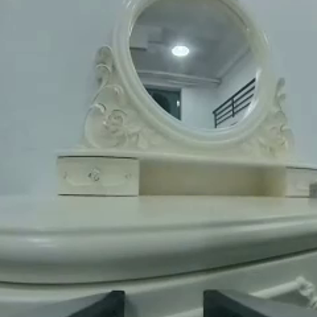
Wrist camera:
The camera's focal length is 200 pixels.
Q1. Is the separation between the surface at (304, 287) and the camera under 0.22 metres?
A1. Yes

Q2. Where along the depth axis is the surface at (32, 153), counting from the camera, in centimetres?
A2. Around 50.4 centimetres

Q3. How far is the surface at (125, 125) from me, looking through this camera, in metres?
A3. Around 0.521 metres

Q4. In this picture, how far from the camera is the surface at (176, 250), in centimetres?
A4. Around 10.2 centimetres

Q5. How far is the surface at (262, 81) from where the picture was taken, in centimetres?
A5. Around 65.0 centimetres

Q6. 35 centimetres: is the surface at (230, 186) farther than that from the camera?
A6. Yes

